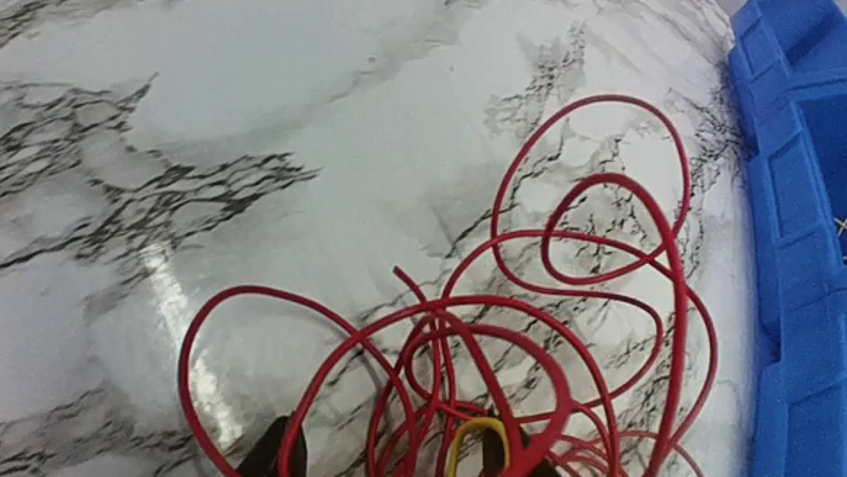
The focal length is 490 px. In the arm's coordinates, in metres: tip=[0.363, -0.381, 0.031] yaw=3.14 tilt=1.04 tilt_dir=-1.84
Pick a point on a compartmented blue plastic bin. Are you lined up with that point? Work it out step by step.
Compartmented blue plastic bin: at (806, 291)
Where the gripper would land if lowered vertically: (361, 443)
Offset right in the image ≈ 0.192 m
Offset up in the image ≈ 0.039 m
Image right, in the arm's axes = (cos(yaw), sin(yaw)) = (cos(3.14), sin(3.14)) = (-1.000, 0.002)
Image up, in the arm's axes = (-sin(yaw), cos(yaw)) = (-0.002, -1.000)
Move = offset right * image right + offset up * image up = 0.192 * (-1.000, 0.002) + 0.039 * (-0.002, -1.000) = (-0.192, -0.039) m
Target = tip + move = (0.363, -0.381) + (-0.192, -0.039) = (0.171, -0.420) m
Distance to move = sqrt((-0.192)^2 + (-0.039)^2) = 0.196 m
Lined up (within 0.02 m)? 0.196 >= 0.02, so no
